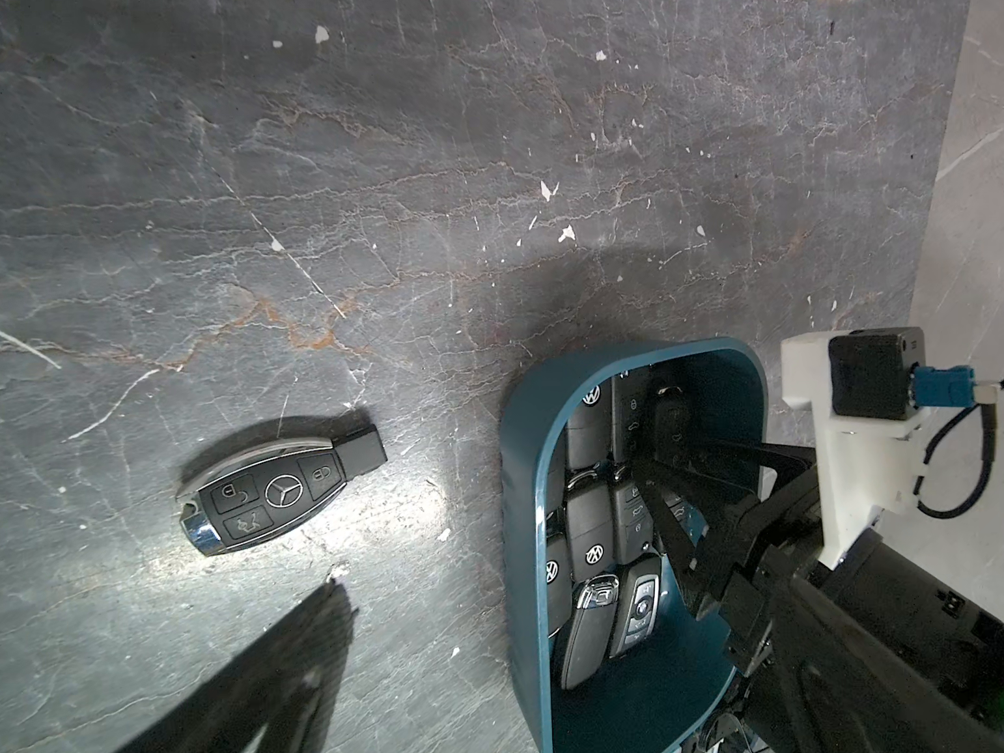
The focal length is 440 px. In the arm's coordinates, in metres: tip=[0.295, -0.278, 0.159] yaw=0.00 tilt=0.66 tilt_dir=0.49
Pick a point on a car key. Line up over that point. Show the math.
Car key: at (273, 485)
Where the gripper would land: (393, 430)
Offset right in the image ≈ -0.050 m
Offset up in the image ≈ -0.008 m
Image right, in the arm's axes = (cos(yaw), sin(yaw)) = (cos(0.00), sin(0.00)) = (1.000, 0.000)
Image up, in the arm's axes = (-sin(yaw), cos(yaw)) = (0.000, 1.000)
Move = offset right × image right + offset up × image up = -0.050 × (1.000, 0.000) + (-0.008) × (0.000, 1.000) = (-0.050, -0.008) m
New position = tip + move = (0.295, -0.278) + (-0.050, -0.008) = (0.245, -0.286) m
Distance to move = √((-0.050)² + (-0.008)²) = 0.051 m
Lined up before the move (within 0.02 m)? 0.051 ≥ 0.02, so no
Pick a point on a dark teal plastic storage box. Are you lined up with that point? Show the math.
Dark teal plastic storage box: at (616, 724)
Where the gripper would land: (393, 430)
Offset right in the image ≈ 0.118 m
Offset up in the image ≈ -0.198 m
Image right, in the arm's axes = (cos(yaw), sin(yaw)) = (cos(0.00), sin(0.00)) = (1.000, 0.000)
Image up, in the arm's axes = (-sin(yaw), cos(yaw)) = (0.000, 1.000)
Move = offset right × image right + offset up × image up = 0.118 × (1.000, 0.000) + (-0.198) × (0.000, 1.000) = (0.118, -0.198) m
New position = tip + move = (0.295, -0.278) + (0.118, -0.198) = (0.413, -0.476) m
Distance to move = √(0.118² + (-0.198)²) = 0.230 m
Lined up (within 0.02 m)? 0.230 ≥ 0.02, so no
